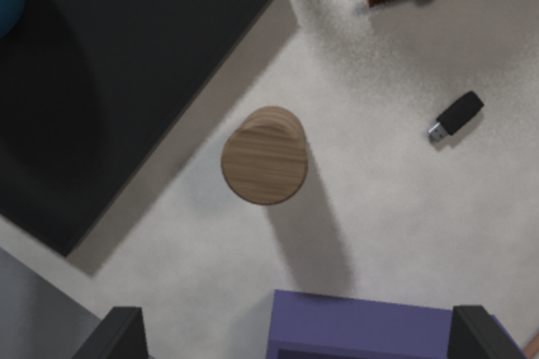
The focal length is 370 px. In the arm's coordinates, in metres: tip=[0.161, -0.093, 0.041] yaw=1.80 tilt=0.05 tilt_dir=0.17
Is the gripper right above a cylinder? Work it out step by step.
Cylinder: at (266, 156)
Going straight down, the gripper lands at: (297, 183)
Error right in the picture ~ -0.012 m
Error up in the picture ~ 0.027 m
Picture right, in the arm's axes = (cos(yaw), sin(yaw)) = (cos(1.80), sin(1.80)) = (-0.227, 0.974)
Picture up, in the arm's axes = (-sin(yaw), cos(yaw)) = (-0.974, -0.227)
Move = error right * picture right + error up * picture up = -0.012 * (-0.227, 0.974) + 0.027 * (-0.974, -0.227) = (-0.024, -0.018) m
New position = tip + move = (0.161, -0.093) + (-0.024, -0.018) = (0.137, -0.111) m
Distance to move = sqrt((-0.024)**2 + (-0.018)**2) = 0.030 m
Lined up (within 0.02 m)? 0.030 >= 0.02, so no
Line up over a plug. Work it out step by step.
Plug: at (455, 116)
Going straight down, the gripper lands at: (297, 183)
Error right in the picture ~ 0.076 m
Error up in the picture ~ 0.036 m
Picture right, in the arm's axes = (cos(yaw), sin(yaw)) = (cos(1.80), sin(1.80)) = (-0.227, 0.974)
Picture up, in the arm's axes = (-sin(yaw), cos(yaw)) = (-0.974, -0.227)
Move = error right * picture right + error up * picture up = 0.076 * (-0.227, 0.974) + 0.036 * (-0.974, -0.227) = (-0.052, 0.066) m
New position = tip + move = (0.161, -0.093) + (-0.052, 0.066) = (0.109, -0.027) m
Distance to move = sqrt((-0.052)**2 + 0.066**2) = 0.084 m
Lined up before moving (within 0.02 m)? 0.084 >= 0.02, so no
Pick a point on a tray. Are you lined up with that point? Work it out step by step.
Tray: at (81, 51)
Going straight down, the gripper lands at: (297, 183)
Error right in the picture ~ -0.101 m
Error up in the picture ~ 0.067 m
Picture right, in the arm's axes = (cos(yaw), sin(yaw)) = (cos(1.80), sin(1.80)) = (-0.227, 0.974)
Picture up, in the arm's axes = (-sin(yaw), cos(yaw)) = (-0.974, -0.227)
Move = error right * picture right + error up * picture up = -0.101 * (-0.227, 0.974) + 0.067 * (-0.974, -0.227) = (-0.042, -0.114) m
New position = tip + move = (0.161, -0.093) + (-0.042, -0.114) = (0.119, -0.207) m
Distance to move = sqrt((-0.042)**2 + (-0.114)**2) = 0.121 m
Lined up (within 0.02 m)? 0.121 >= 0.02, so no
